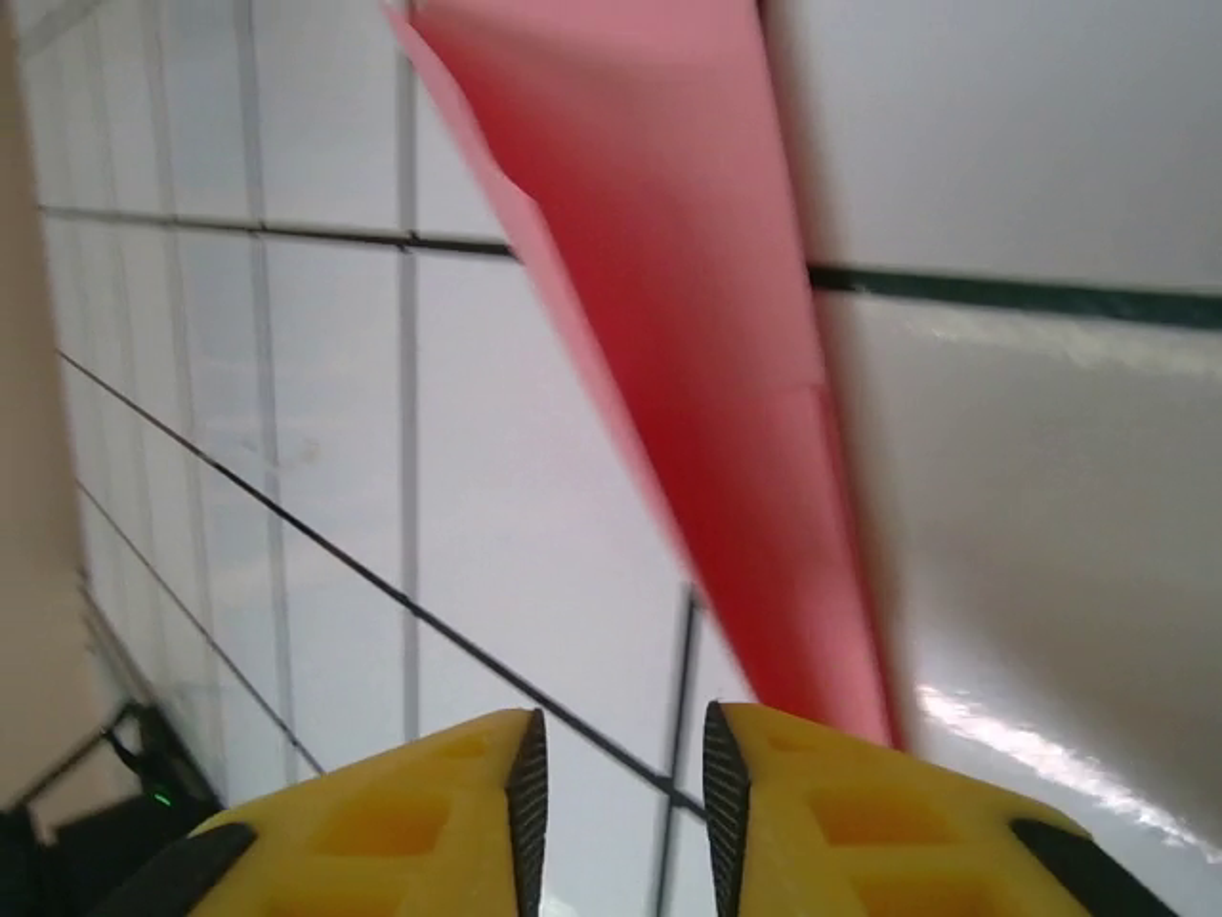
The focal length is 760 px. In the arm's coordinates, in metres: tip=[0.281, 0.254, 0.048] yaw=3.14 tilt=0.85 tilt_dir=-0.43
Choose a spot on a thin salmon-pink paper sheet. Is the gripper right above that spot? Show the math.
Thin salmon-pink paper sheet: pixel (617, 132)
Spot straight below the gripper: (808, 651)
Offset right in the image ≈ -0.038 m
Offset up in the image ≈ 0.087 m
Image right, in the arm's axes = (cos(yaw), sin(yaw)) = (cos(3.14), sin(3.14)) = (-1.000, 0.002)
Image up, in the arm's axes = (-sin(yaw), cos(yaw)) = (-0.002, -1.000)
Move = offset right × image right + offset up × image up = -0.038 × (-1.000, 0.002) + 0.087 × (-0.002, -1.000) = (0.038, -0.087) m
Target = tip + move = (0.281, 0.254) + (0.038, -0.087) = (0.319, 0.167) m
Distance to move = √(0.038² + (-0.087)²) = 0.095 m
Lined up (within 0.02 m)? 0.095 ≥ 0.02, so no
